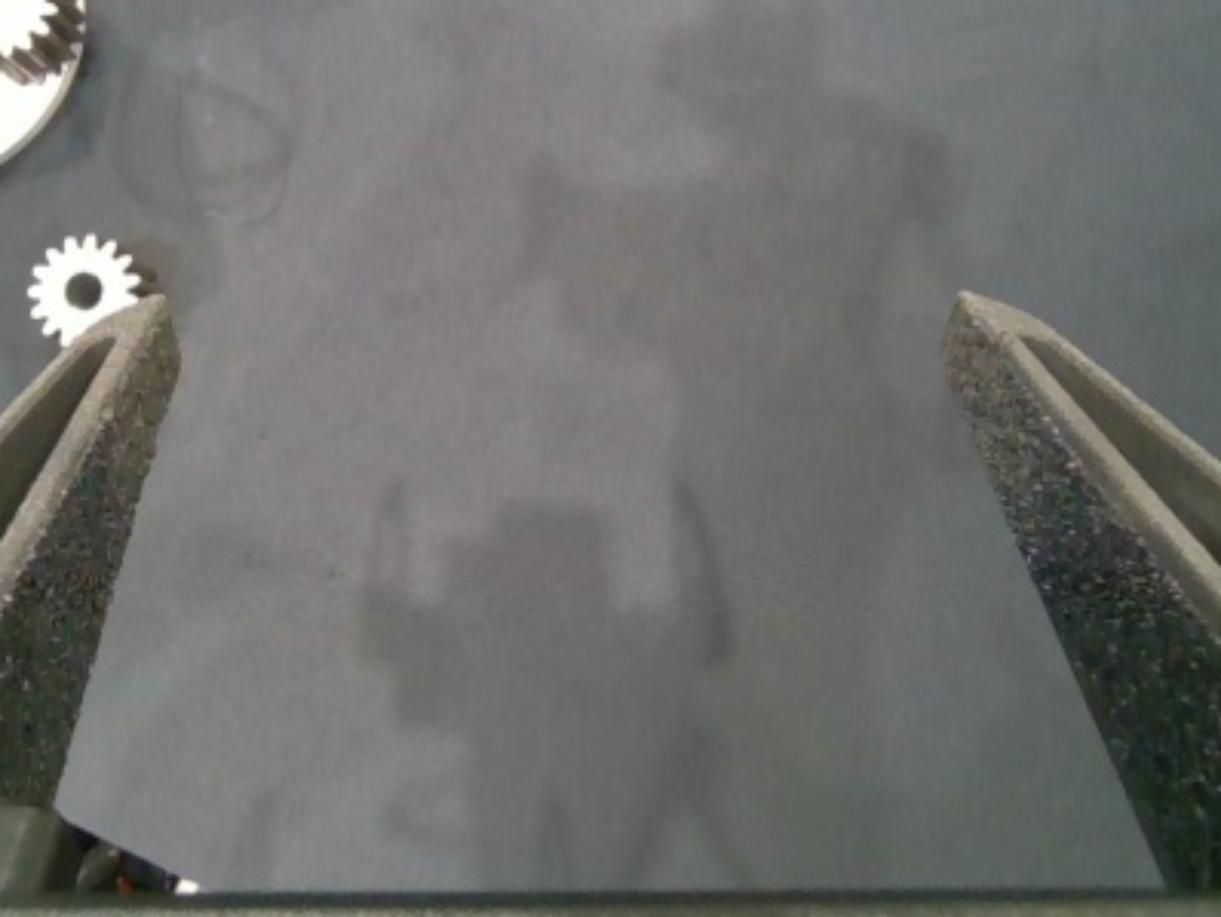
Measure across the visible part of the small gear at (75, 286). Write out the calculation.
Physical size ≈ 4.1 cm
Edge pixels: (32, 314), (125, 255)
Apparent size = √((125 - 32)² + (314 - 255)²) = 110 px
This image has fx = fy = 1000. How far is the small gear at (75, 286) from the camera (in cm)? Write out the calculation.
Distance from the camera = focal length × physical size / apparent size = 1000 × 4.1 / 110 = 37.3 cm
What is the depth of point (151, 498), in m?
0.38
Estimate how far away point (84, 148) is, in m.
0.40
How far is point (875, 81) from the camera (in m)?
0.38
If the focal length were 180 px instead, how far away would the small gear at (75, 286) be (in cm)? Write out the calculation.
Distance from the camera = focal length × physical size / apparent size = 180 × 4.1 / 110 = 6.7 cm
